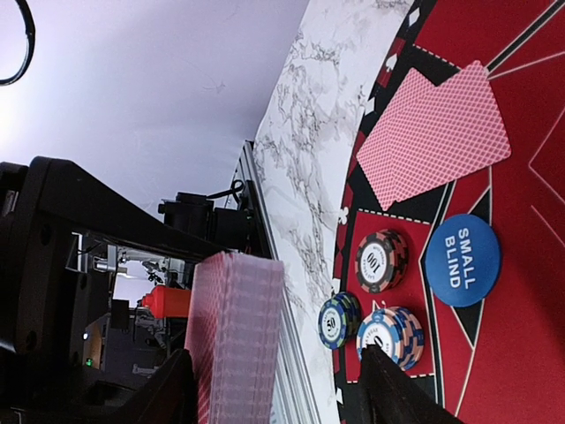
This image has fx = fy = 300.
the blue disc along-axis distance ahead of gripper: 49 millimetres.
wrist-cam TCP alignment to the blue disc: Right 96 millimetres and up 5 millimetres.
